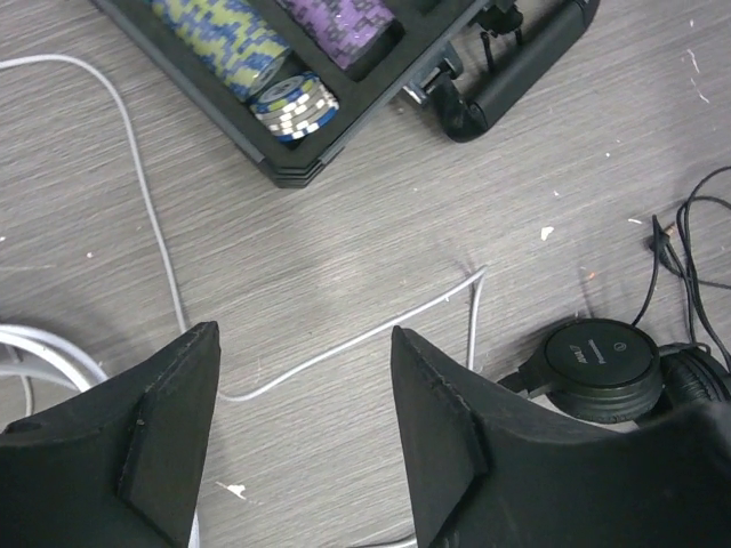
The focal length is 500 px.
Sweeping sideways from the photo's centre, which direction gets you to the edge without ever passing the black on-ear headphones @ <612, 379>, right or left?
Left.
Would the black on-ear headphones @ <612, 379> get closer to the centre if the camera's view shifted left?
No.
